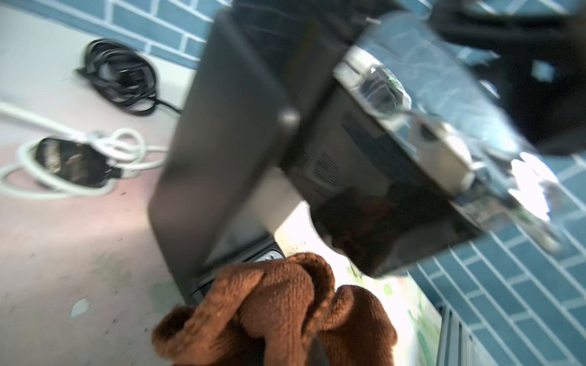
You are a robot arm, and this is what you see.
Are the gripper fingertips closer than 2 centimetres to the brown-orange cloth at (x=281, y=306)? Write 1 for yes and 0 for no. 0
